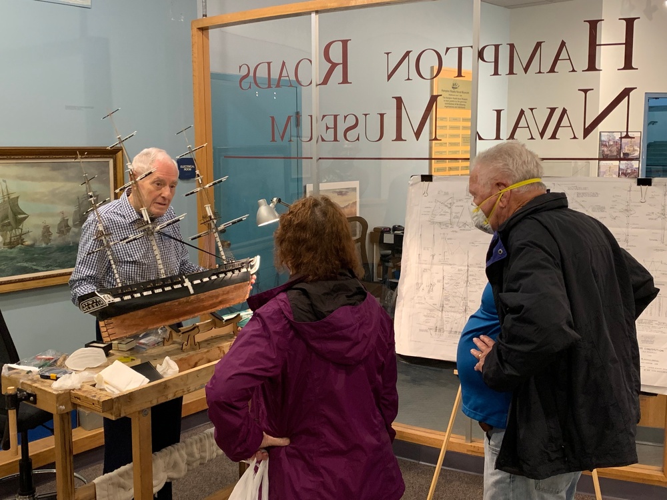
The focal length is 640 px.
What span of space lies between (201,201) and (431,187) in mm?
1728

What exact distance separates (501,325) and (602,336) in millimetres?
251

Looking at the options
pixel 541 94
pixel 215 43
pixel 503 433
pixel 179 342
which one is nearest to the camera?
pixel 503 433

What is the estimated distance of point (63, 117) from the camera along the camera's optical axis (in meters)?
3.60

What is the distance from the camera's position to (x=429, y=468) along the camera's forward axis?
132 inches

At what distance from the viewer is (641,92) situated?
281 cm

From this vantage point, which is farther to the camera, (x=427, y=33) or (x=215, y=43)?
(x=215, y=43)

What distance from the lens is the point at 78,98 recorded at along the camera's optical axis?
144 inches

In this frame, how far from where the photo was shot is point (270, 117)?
3.84 metres

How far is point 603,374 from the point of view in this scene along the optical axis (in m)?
1.64

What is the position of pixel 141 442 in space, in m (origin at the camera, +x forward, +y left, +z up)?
(2.18, 0.65, -0.66)

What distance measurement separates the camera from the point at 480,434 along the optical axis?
10.9 feet

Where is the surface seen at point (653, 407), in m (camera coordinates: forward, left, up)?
(2.99, -1.49, -0.73)

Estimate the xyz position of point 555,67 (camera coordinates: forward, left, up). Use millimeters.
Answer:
(2951, -1024, 845)

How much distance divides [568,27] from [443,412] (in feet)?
6.96

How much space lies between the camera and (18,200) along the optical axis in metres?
3.38

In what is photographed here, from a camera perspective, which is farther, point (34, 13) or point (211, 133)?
point (211, 133)

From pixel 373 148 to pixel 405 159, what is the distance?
0.66 ft

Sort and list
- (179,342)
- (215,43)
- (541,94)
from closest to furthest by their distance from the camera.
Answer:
(179,342) < (541,94) < (215,43)

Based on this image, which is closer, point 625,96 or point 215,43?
point 625,96

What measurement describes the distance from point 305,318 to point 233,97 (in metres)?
2.73

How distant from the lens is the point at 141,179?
2.56 m

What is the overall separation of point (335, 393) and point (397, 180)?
1.93m
